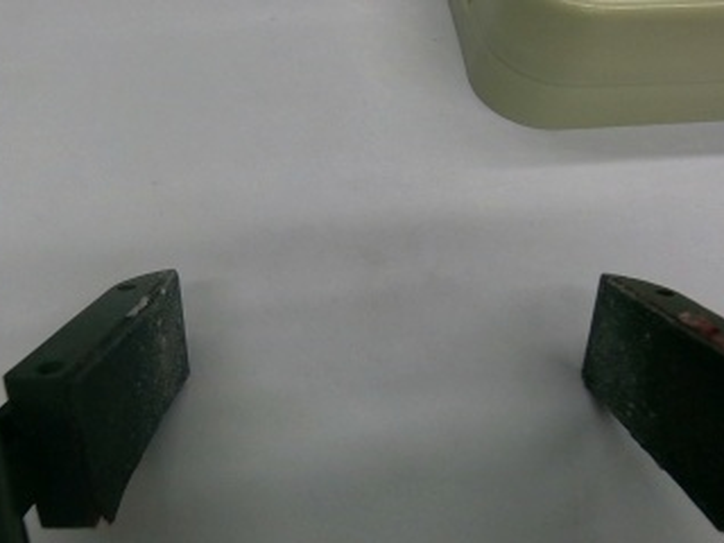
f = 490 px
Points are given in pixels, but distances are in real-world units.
From pixel <458, 480> to pixel <679, 283> it is 0.068 m.
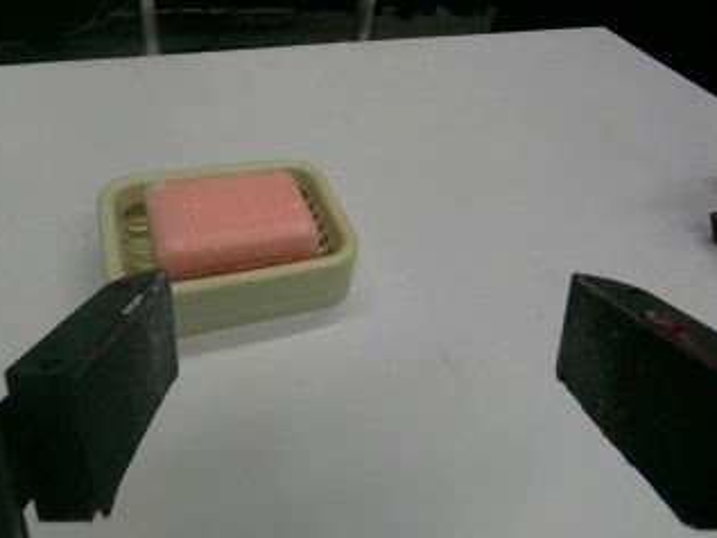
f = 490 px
From pixel <114, 120> to pixel <433, 317> it is 0.251 m.
